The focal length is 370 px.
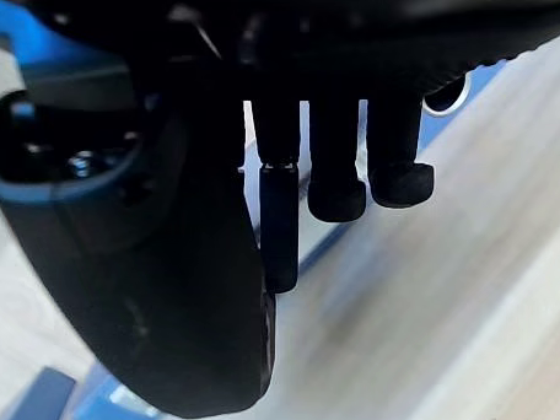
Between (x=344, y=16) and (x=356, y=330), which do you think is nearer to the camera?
(x=344, y=16)

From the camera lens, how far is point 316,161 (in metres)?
0.12

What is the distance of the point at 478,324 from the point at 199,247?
0.07 meters

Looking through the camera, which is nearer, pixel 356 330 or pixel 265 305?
pixel 265 305

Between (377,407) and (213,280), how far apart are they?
6.3 cm

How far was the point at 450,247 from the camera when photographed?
119mm

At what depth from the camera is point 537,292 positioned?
84 millimetres

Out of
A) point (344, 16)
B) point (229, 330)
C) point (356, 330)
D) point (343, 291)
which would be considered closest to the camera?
point (344, 16)

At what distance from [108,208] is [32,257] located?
1.3cm

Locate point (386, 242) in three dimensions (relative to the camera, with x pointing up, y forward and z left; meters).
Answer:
(-0.014, 0.157, -0.046)

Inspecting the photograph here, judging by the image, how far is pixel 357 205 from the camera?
0.381ft

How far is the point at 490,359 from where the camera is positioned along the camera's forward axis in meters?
0.08

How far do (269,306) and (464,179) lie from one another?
0.09 m

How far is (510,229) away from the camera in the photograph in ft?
0.33

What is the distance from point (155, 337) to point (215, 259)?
0.02 meters

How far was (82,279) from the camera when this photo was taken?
0.05m

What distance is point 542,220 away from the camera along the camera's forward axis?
0.09m

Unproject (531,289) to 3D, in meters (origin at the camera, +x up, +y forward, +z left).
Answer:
(-0.019, 0.084, -0.061)

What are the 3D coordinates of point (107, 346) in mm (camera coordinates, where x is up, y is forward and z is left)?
(-22, 63, 28)

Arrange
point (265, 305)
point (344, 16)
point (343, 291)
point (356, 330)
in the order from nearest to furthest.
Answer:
point (344, 16)
point (265, 305)
point (356, 330)
point (343, 291)

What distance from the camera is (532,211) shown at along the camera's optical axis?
0.321 ft

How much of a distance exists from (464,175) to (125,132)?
0.13 meters

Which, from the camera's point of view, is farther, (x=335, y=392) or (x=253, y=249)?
(x=335, y=392)
